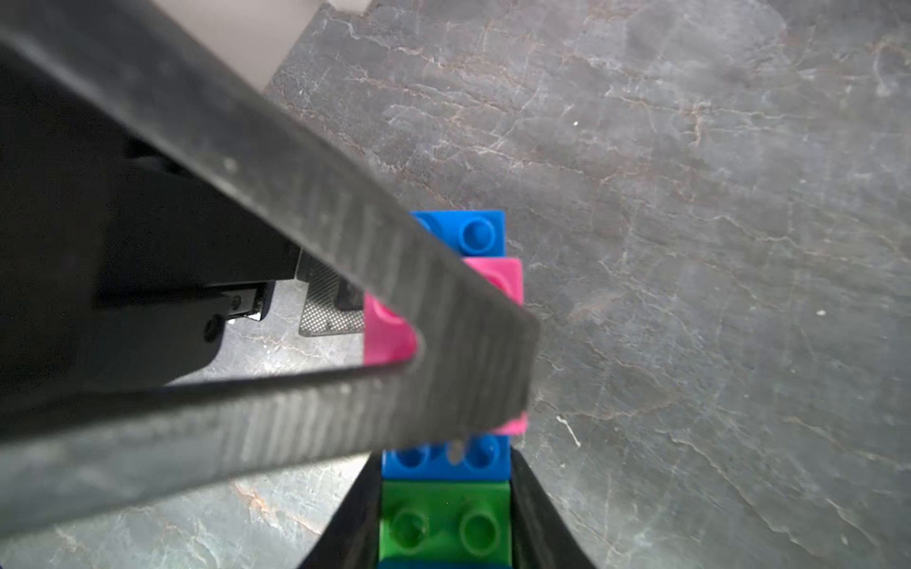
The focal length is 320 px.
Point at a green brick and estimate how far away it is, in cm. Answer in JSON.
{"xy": [441, 520], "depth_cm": 7.2}
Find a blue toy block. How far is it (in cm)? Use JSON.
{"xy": [482, 226], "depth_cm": 7.7}
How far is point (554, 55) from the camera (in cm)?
17.1
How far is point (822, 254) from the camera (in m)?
0.15
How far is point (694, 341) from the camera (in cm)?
14.8
